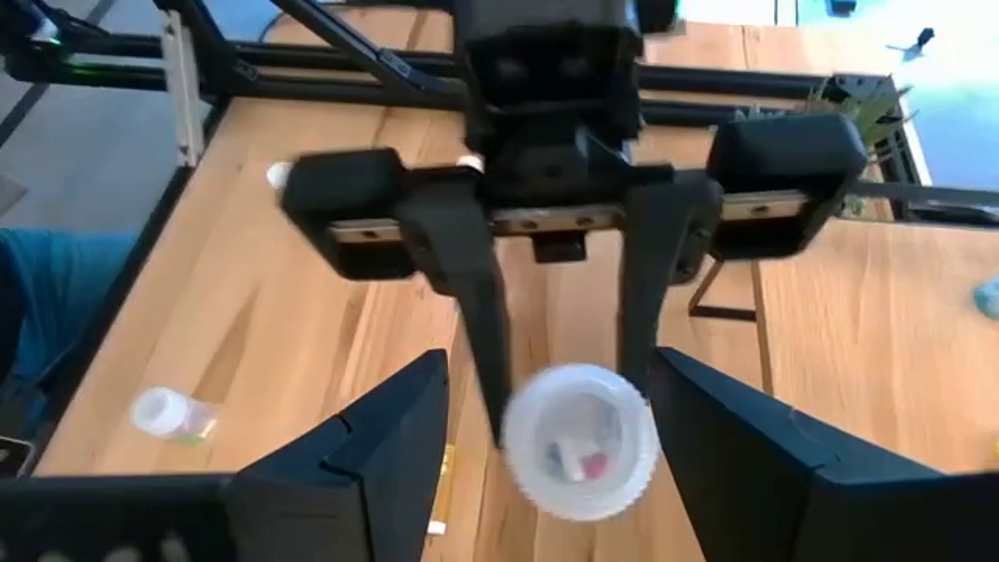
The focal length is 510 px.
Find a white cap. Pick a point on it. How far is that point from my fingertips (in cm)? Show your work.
Where the fingertips would meet: pixel (559, 368), depth ≈ 10.9 cm
White cap: pixel (161, 406), depth ≈ 36.7 cm
Forward = object depth - fingertip depth = 36.7 - 10.9 = 25.8 cm
Right of the fingertips ≈ -26.6 cm
Down from the fingertips ≈ 7.3 cm
Distance = √(forward² + right² + down²) = √(25.8² + (-26.6)² + 7.3²) = 37.8 cm
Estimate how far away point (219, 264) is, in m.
0.49
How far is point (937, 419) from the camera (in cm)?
26.1
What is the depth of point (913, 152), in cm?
48.8
